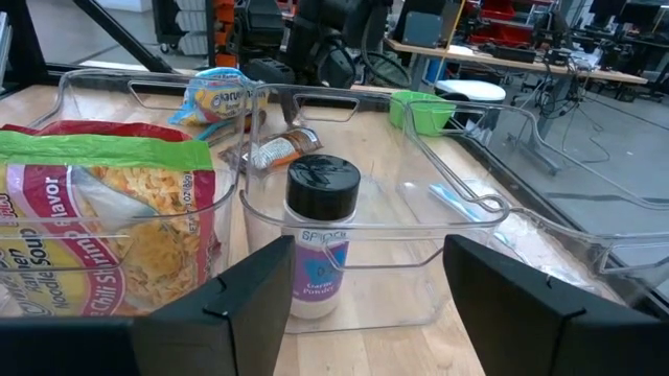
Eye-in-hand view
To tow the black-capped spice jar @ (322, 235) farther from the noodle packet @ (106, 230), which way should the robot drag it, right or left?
Right
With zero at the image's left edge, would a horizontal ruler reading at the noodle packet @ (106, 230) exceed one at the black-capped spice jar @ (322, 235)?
No
